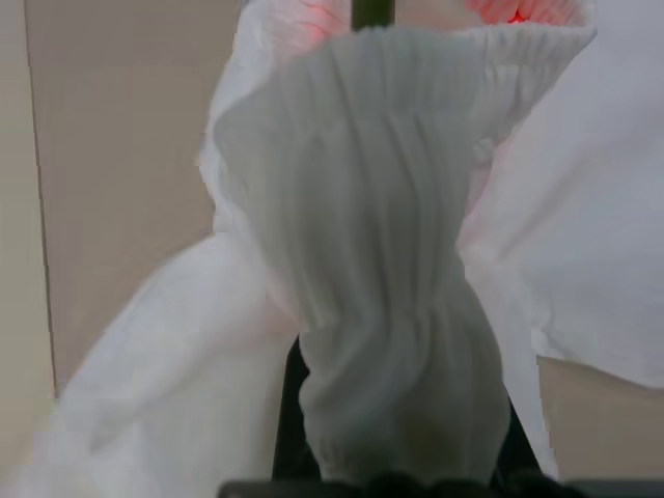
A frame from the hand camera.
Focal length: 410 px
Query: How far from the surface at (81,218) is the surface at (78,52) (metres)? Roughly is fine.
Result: I get 0.10 metres.
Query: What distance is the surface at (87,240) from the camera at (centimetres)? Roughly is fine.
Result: It's roughly 20 centimetres from the lens.
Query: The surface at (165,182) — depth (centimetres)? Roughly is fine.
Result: Roughly 20 centimetres.
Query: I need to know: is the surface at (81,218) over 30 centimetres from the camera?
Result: No.
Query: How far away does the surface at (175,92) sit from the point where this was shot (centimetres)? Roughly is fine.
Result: The surface at (175,92) sits about 21 centimetres away.
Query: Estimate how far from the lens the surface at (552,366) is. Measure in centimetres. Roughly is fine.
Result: Close to 15 centimetres.
